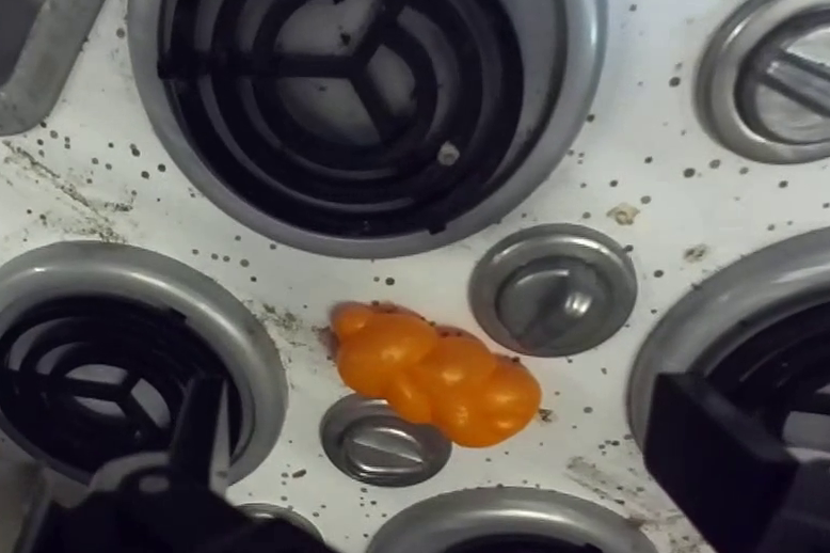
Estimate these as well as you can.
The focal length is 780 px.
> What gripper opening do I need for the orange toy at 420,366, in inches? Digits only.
1.4
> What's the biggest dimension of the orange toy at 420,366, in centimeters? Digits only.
7.8
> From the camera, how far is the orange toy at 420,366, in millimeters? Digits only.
273
